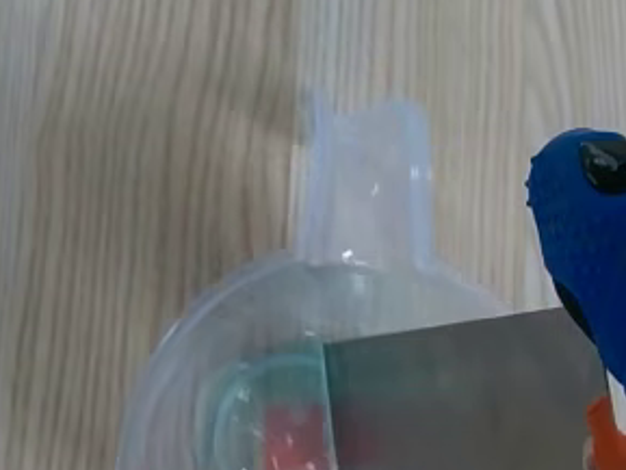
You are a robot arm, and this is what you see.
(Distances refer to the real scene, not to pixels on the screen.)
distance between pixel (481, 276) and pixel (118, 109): 12.9 cm
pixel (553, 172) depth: 11.2 cm
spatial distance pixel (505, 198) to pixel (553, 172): 17.5 cm
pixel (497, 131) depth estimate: 28.5 cm
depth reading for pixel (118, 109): 26.7 cm
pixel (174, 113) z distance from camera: 27.0 cm
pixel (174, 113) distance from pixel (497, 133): 10.7 cm
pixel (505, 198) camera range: 28.4 cm
